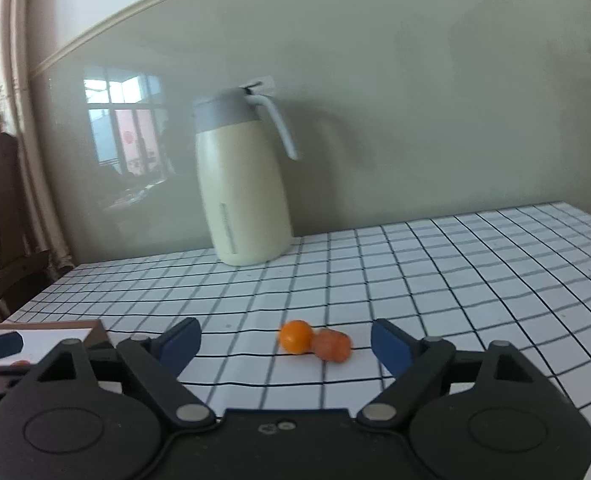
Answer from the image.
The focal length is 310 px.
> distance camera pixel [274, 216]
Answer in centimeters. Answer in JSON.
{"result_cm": 47.9}
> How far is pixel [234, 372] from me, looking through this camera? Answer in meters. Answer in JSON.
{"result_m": 0.262}
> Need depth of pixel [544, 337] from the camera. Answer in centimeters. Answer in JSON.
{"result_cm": 20.6}
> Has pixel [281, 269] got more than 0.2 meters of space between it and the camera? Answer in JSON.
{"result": true}
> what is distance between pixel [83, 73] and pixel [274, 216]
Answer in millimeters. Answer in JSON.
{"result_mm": 583}
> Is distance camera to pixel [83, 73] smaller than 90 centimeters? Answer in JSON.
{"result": true}
